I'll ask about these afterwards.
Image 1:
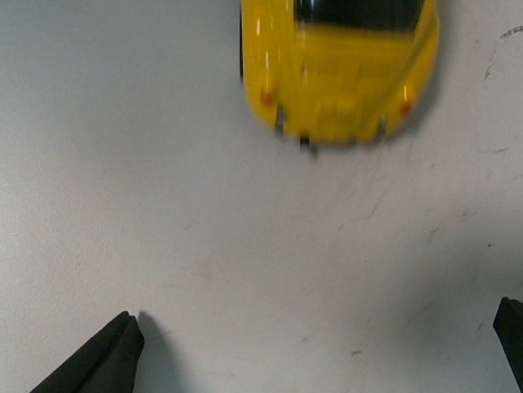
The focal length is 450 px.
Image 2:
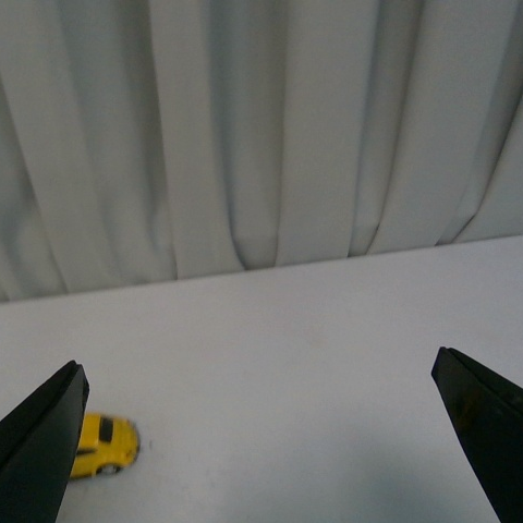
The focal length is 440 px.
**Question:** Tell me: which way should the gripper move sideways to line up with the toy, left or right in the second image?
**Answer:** Left.

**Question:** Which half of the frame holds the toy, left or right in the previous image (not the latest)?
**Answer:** Right.

